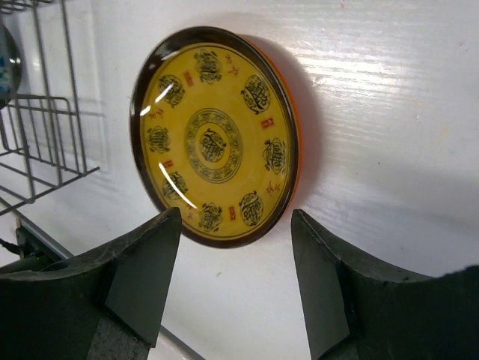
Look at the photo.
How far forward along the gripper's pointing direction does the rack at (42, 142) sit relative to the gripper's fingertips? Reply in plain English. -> Moving straight along its axis, the tool tip reaches the level of the rack at (42, 142) after 20.2 cm.
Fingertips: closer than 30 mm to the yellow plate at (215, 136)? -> no
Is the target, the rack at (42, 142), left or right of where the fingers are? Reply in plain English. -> The side of the gripper that the rack at (42, 142) is on is the left.
